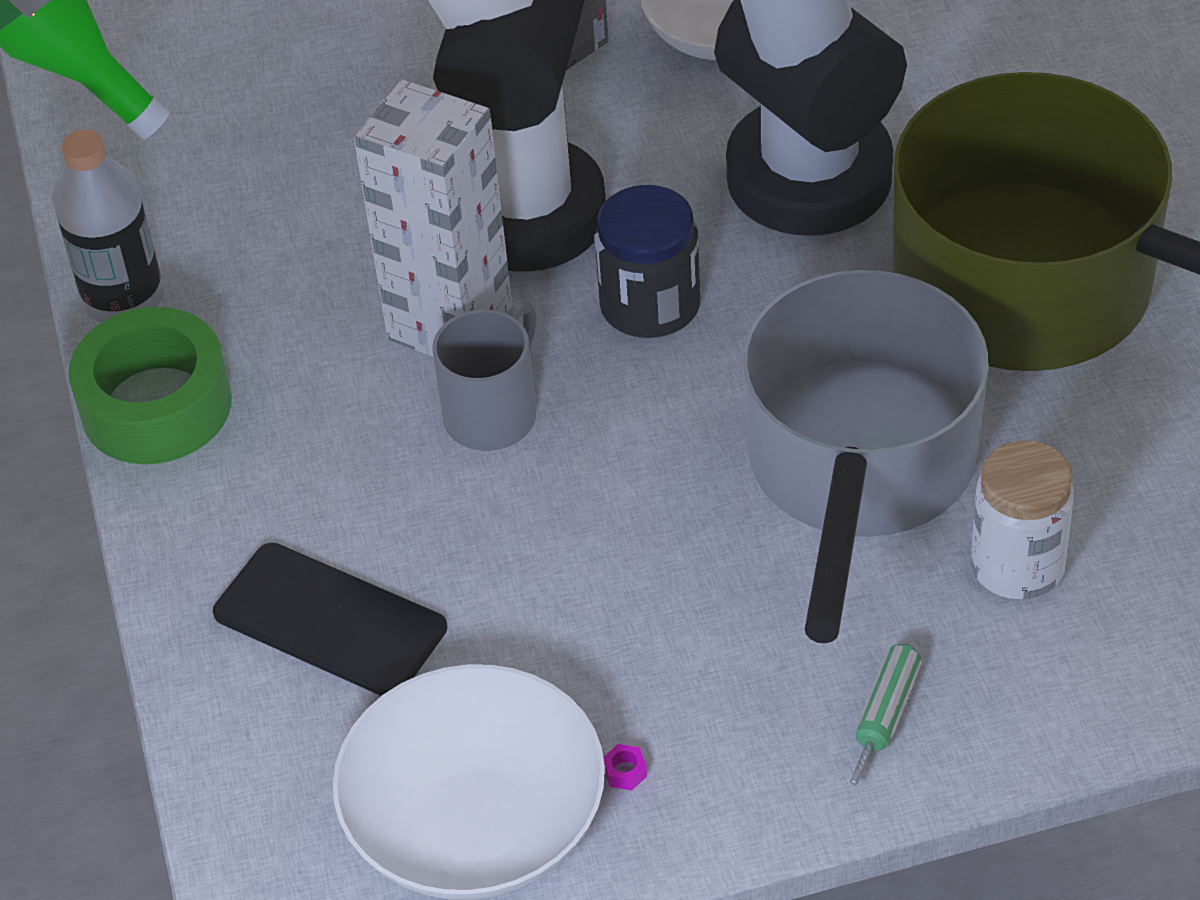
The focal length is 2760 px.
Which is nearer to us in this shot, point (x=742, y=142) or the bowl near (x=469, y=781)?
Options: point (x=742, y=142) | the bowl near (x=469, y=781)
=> the bowl near (x=469, y=781)
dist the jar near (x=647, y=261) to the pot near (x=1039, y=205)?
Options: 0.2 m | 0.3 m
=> 0.3 m
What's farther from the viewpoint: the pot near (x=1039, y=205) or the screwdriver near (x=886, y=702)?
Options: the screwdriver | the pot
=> the pot
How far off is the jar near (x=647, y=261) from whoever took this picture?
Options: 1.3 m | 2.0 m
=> 2.0 m
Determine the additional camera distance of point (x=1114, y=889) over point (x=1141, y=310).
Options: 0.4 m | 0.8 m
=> 0.4 m
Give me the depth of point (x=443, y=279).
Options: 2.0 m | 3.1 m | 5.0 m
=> 2.0 m
